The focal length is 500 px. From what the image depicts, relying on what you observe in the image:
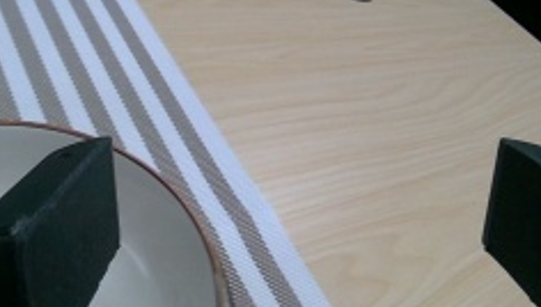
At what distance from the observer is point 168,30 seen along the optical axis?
0.353 m

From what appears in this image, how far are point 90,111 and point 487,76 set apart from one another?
387 millimetres

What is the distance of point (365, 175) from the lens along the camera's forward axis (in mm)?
329

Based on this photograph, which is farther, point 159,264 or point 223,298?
point 159,264

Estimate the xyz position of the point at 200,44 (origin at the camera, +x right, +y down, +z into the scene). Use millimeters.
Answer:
(-51, -79, 356)

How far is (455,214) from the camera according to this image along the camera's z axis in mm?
336

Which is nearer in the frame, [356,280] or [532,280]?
[532,280]

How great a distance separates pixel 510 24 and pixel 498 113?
228 mm

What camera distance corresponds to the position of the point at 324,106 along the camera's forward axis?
1.189 ft

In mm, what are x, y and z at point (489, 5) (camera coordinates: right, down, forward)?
(281, -190, 635)

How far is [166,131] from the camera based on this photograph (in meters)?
0.288

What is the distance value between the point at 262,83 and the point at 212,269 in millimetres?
214

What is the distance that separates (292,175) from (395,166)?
8.5 cm

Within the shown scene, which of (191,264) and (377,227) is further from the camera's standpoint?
(377,227)

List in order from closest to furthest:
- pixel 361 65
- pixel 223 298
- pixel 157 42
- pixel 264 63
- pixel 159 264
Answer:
pixel 223 298 → pixel 159 264 → pixel 157 42 → pixel 264 63 → pixel 361 65

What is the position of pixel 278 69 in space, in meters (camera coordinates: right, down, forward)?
(0.006, -0.063, 0.372)

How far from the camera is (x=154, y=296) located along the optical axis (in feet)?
0.575

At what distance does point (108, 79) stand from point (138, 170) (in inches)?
5.82

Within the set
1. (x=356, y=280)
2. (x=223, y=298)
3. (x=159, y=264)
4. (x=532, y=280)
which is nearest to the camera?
(x=532, y=280)

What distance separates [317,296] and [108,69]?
0.182 m

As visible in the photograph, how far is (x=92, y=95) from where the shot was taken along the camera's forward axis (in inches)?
11.27

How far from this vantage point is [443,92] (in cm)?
44.1

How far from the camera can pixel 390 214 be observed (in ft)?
1.028
